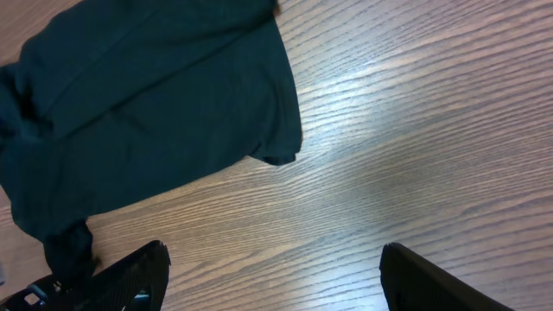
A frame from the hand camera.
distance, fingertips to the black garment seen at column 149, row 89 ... 33 centimetres
